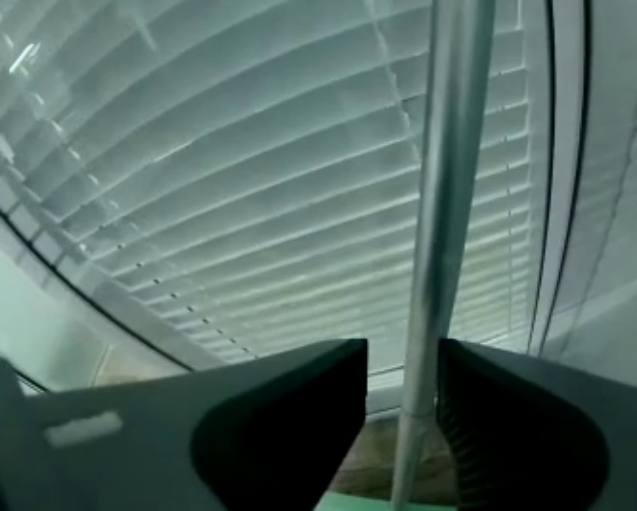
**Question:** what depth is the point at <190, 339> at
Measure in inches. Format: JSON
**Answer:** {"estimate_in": 13.0}

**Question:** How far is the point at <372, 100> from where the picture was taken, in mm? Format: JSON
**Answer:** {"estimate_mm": 149}

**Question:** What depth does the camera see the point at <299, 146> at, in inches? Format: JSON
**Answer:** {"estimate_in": 6.8}

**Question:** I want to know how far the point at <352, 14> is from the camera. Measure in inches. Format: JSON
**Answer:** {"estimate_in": 4.6}

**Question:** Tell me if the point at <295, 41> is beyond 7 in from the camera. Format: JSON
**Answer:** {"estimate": false}

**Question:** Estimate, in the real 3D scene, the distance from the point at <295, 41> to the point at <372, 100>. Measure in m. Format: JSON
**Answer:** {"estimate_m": 0.054}

